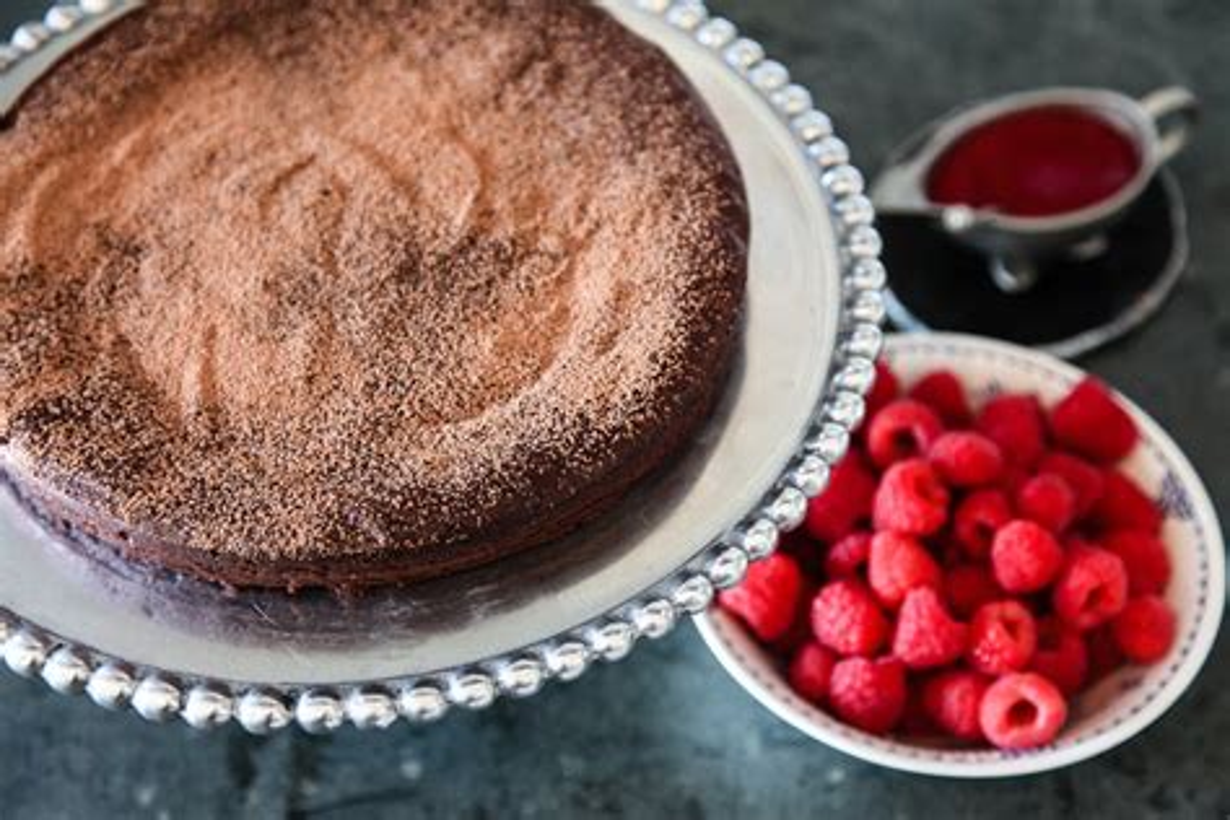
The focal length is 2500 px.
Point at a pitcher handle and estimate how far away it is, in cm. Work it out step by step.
Location: (1171, 118)
Endpoints: (1166, 162), (1171, 86)
Size in pixels = √((1171 − 1166)² + (162 − 86)²) = 76 px
Actual size ≈ 2.6 cm
Distance = focal length × actual size ÷ size in pixels = 2500 × 2.6 ÷ 76 = 85.5 cm
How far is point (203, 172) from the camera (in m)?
0.71
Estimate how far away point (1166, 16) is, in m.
0.92
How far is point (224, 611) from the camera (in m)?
0.66
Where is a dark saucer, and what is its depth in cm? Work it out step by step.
Location: (1062, 284)
Endpoints: (888, 299), (1184, 265)
Size in pixels = √((1184 − 888)² + (299 − 265)²) = 298 px
Actual size ≈ 10.0 cm
Distance = focal length × actual size ÷ size in pixels = 2500 × 10.0 ÷ 298 = 83.9 cm
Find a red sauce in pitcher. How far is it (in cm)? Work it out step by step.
Location: (1036, 162)
Endpoints: (927, 180), (1137, 151)
Size in pixels = √((1137 − 927)² + (180 − 151)²) = 212 px
Actual size ≈ 7.1 cm
Distance = focal length × actual size ÷ size in pixels = 2500 × 7.1 ÷ 212 = 83.7 cm
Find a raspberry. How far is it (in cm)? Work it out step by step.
Location: (766, 595)
Endpoints: (748, 626), (790, 559)
Size in pixels = √((790 − 748)² + (626 − 559)²) = 79 px
Actual size ≈ 2.3 cm
Distance = focal length × actual size ÷ size in pixels = 2500 × 2.3 ÷ 79 = 72.8 cm
